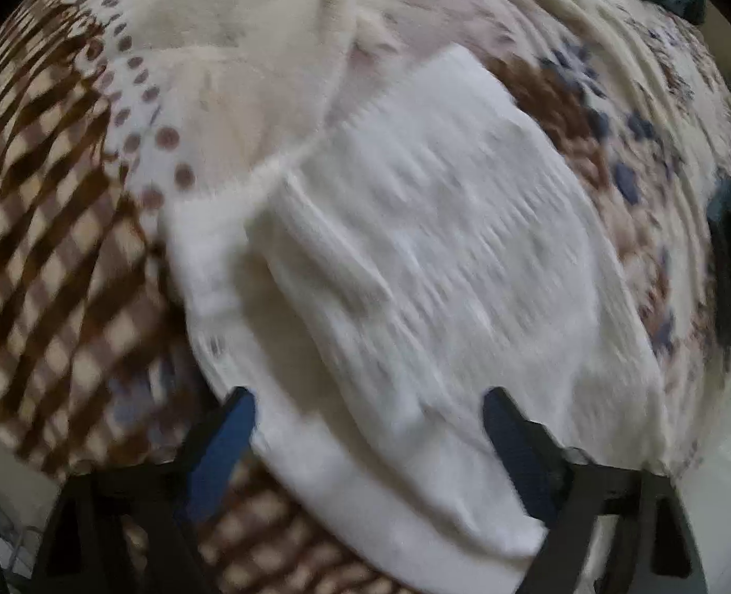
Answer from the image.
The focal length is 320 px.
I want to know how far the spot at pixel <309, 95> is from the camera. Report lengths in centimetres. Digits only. 12.5
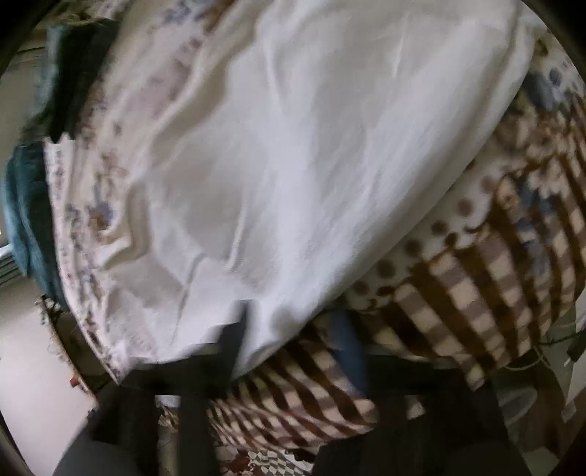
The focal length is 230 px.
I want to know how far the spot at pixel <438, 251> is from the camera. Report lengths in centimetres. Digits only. 14.3
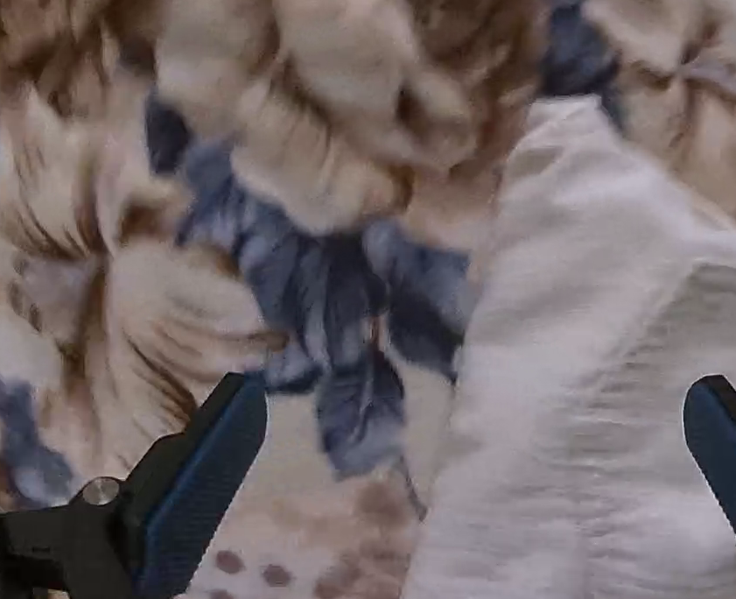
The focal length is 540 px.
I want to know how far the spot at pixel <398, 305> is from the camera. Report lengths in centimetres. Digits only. 20.0
